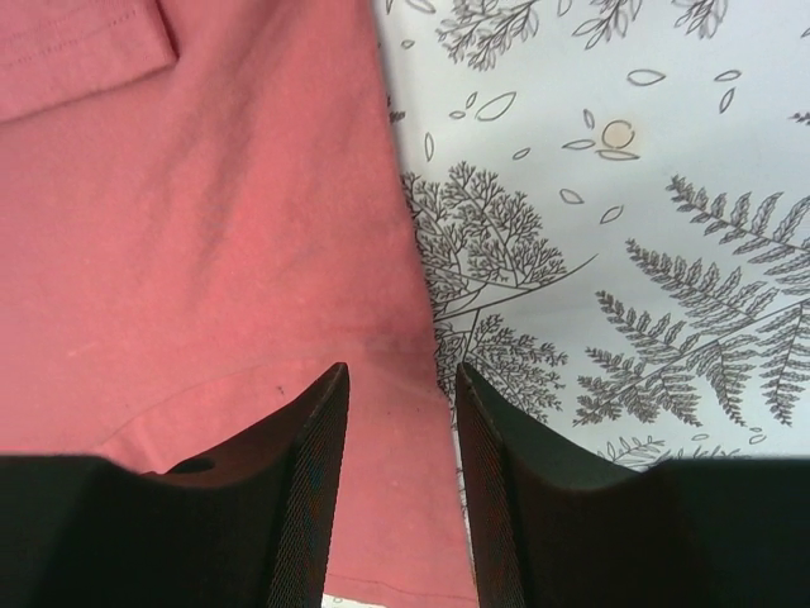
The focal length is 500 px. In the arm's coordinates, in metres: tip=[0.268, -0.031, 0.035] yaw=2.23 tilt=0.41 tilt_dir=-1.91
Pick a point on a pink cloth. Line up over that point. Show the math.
Pink cloth: at (206, 231)
Spot straight below the gripper: (419, 328)
Gap right in the image ≈ -0.073 m
Gap up in the image ≈ 0.030 m
Image right, in the arm's axes = (cos(yaw), sin(yaw)) = (cos(2.23), sin(2.23)) = (-0.612, 0.790)
Image up, in the arm's axes = (-sin(yaw), cos(yaw)) = (-0.790, -0.612)
Move = gap right · image right + gap up · image up = -0.073 · (-0.612, 0.790) + 0.030 · (-0.790, -0.612) = (0.021, -0.076) m
Target = tip + move = (0.268, -0.031) + (0.021, -0.076) = (0.289, -0.107) m
Distance to move = √(0.021² + (-0.076)²) = 0.079 m
Lined up before the move (within 0.02 m)? 0.079 ≥ 0.02, so no
